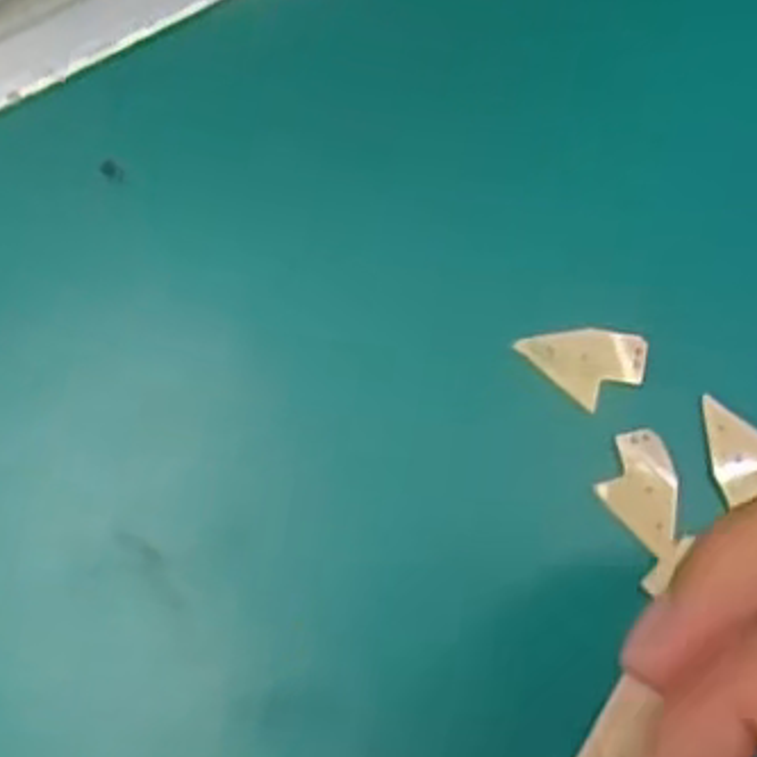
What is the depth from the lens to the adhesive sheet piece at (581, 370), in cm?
28.0
